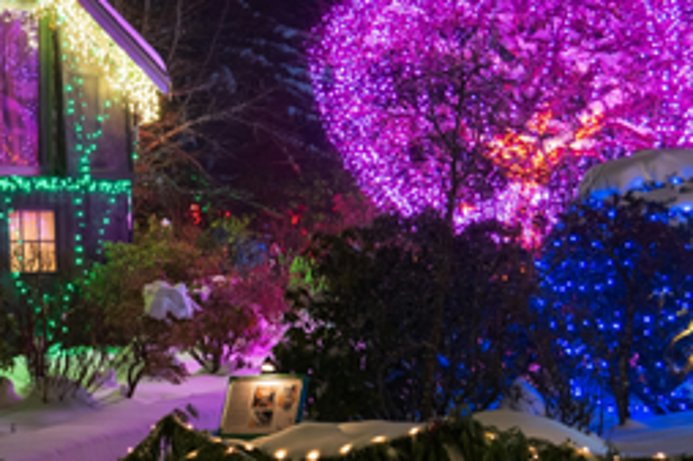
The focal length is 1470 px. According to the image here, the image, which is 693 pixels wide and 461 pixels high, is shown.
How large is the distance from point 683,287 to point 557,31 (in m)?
12.4

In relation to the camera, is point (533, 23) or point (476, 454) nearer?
point (476, 454)

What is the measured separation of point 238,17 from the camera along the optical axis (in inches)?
1301

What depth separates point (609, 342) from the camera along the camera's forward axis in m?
12.6

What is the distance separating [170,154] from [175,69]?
58.8 inches

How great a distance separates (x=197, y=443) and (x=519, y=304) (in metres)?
3.93

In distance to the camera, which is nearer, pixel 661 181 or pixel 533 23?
pixel 661 181

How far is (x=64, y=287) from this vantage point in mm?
16699

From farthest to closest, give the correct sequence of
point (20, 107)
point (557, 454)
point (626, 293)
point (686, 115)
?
point (686, 115), point (20, 107), point (626, 293), point (557, 454)

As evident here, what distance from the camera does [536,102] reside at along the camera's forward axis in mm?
24181

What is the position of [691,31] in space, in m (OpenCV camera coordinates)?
(5.57, -3.22, 24.30)

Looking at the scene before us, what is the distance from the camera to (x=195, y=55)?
31.4 m

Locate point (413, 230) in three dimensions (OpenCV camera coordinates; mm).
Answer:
(517, 0, 11544)

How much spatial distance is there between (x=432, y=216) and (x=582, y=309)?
73.8 inches

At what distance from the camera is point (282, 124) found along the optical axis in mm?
33426

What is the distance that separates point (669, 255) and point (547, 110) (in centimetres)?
1178

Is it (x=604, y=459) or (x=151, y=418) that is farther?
(x=151, y=418)

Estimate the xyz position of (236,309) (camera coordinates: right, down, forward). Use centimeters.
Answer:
(-132, 95, 1757)

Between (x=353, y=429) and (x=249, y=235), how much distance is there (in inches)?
633

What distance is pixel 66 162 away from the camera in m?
18.1

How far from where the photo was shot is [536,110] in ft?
78.9

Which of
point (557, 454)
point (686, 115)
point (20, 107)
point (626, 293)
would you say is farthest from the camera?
point (686, 115)

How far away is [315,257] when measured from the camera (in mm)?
11778
